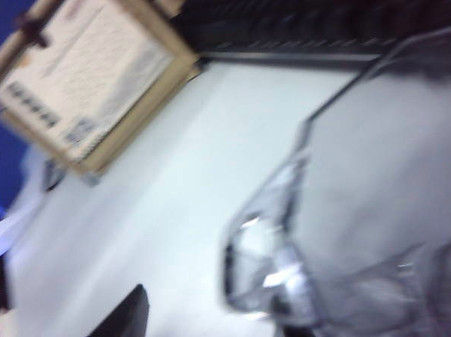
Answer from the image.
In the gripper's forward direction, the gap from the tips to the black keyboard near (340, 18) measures 16.0 centimeters.
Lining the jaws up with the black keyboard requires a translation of 6.5 centimeters to the right and 4.3 centimeters up.
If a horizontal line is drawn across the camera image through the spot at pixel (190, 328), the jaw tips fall above it.
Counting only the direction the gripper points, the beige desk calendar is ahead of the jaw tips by 28.8 centimeters.
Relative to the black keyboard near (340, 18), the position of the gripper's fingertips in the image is lower.
